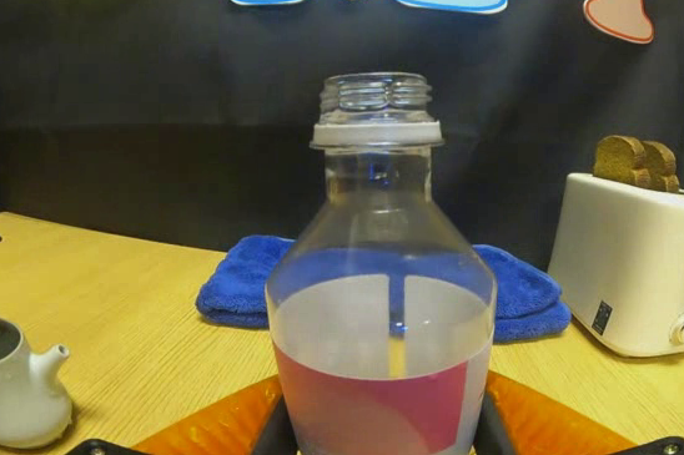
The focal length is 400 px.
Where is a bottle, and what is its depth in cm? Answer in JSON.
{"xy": [381, 282], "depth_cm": 8.6}
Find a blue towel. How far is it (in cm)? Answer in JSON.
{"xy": [231, 303], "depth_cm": 29.1}
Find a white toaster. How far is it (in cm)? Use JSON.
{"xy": [647, 241], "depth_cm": 24.6}
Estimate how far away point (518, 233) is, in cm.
46.8
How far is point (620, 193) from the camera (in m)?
0.286
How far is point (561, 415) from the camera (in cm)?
9.4
